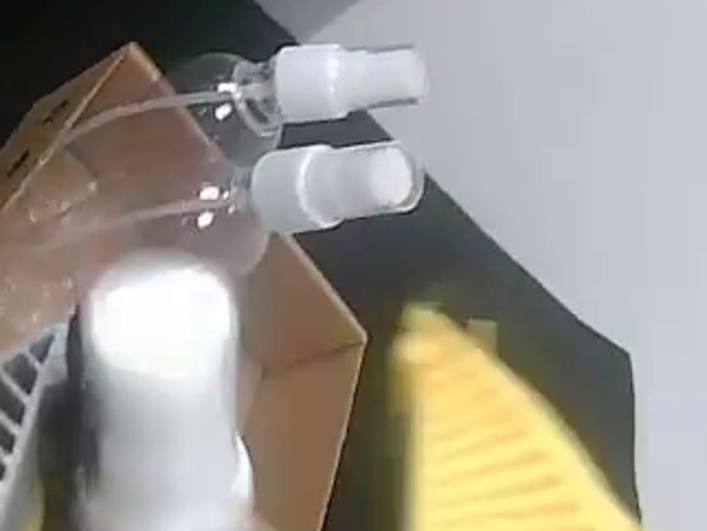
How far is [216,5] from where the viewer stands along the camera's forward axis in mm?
474

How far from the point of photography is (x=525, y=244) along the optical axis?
85.4 centimetres

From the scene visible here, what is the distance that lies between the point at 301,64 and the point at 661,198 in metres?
0.58

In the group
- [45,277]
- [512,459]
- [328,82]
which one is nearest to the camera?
[512,459]

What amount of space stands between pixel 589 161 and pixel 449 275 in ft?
0.91

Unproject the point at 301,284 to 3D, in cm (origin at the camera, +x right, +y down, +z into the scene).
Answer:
(-1.9, 0.7, 38.1)

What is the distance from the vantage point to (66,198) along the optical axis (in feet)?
1.10

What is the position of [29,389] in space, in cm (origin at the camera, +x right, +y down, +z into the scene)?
(-3.7, 1.4, 11.1)

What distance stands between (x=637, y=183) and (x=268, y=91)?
0.57m

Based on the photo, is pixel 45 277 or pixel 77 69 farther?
pixel 77 69

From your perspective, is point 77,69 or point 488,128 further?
point 488,128

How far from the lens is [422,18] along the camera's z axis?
0.80 m

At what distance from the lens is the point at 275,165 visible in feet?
0.86

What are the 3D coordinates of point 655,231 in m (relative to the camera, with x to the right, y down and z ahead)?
(0.230, -0.028, 0.817)

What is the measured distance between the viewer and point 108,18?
1.318 feet

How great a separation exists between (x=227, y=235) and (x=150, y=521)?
0.543 ft

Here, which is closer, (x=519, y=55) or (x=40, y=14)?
(x=40, y=14)

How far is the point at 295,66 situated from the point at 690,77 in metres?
0.56

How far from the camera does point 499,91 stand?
818mm

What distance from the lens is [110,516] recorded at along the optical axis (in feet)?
0.39

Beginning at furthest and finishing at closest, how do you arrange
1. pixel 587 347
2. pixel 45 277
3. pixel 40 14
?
pixel 587 347
pixel 40 14
pixel 45 277

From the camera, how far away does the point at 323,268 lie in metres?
0.48

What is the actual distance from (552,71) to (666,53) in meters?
0.08
